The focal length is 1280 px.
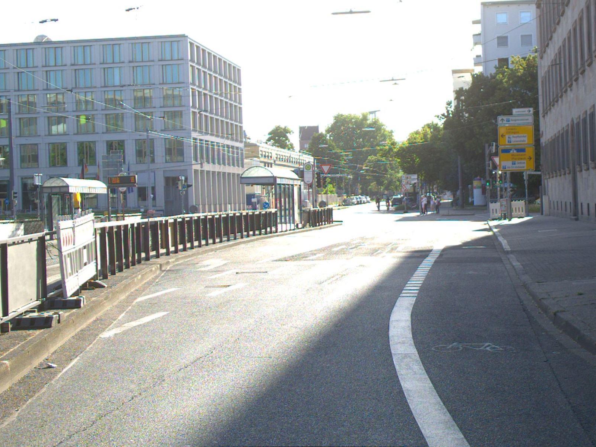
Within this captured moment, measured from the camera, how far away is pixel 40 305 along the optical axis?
1502 cm

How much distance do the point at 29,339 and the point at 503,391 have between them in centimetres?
483

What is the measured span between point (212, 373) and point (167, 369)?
590 mm

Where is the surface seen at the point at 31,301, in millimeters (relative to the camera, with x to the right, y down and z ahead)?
(-3020, 882, 14516)

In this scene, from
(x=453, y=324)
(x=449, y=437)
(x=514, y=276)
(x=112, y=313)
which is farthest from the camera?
(x=514, y=276)

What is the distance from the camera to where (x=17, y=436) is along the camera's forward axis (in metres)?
8.25

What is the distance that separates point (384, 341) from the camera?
1338 centimetres

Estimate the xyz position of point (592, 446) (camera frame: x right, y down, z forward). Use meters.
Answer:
(1.84, 1.39, 7.99)

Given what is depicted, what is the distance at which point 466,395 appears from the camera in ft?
32.6

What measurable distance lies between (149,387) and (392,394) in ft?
6.53

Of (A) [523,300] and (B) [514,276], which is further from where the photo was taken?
(B) [514,276]

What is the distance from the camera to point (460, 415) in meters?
9.01

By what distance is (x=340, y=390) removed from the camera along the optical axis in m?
10.1

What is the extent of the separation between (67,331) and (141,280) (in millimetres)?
8494

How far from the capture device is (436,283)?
70.8ft

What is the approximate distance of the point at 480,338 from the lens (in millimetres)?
13665

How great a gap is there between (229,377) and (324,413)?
79.8 inches

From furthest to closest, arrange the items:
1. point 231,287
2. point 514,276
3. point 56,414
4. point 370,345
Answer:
point 514,276 > point 231,287 > point 370,345 > point 56,414

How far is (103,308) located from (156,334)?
2.44 meters

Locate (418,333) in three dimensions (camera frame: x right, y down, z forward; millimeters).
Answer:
(1327, 1204, 14089)

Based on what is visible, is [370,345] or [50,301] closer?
[370,345]

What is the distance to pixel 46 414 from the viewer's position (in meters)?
9.15

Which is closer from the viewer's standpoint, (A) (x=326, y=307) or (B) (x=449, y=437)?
(B) (x=449, y=437)
